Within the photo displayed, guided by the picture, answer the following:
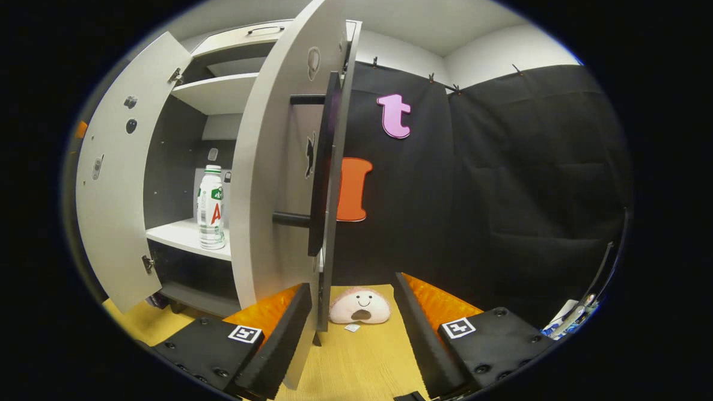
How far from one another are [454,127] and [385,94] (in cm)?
41.9

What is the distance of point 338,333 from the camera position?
481 millimetres

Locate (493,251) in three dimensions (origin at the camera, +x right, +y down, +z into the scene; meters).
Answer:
(0.621, 0.257, 0.680)

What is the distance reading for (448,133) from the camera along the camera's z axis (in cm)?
84.3

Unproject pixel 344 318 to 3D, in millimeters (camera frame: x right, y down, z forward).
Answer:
(-35, 441, 523)

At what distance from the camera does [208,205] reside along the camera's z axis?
0.292 m

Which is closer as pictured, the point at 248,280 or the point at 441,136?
the point at 248,280

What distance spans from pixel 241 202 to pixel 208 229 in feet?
1.035

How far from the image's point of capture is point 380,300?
550 millimetres

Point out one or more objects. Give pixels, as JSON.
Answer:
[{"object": "long dark bar handle", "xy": [321, 170]}, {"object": "light wooden table", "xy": [357, 364]}]

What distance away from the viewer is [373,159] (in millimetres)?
767

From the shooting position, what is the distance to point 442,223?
856mm

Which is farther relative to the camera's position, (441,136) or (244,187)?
(441,136)

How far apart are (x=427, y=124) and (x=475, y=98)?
364 mm

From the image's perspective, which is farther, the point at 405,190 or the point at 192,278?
the point at 405,190

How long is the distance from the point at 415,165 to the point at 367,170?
229mm

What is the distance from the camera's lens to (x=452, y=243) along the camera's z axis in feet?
2.801

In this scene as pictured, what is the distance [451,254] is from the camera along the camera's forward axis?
85.3 cm
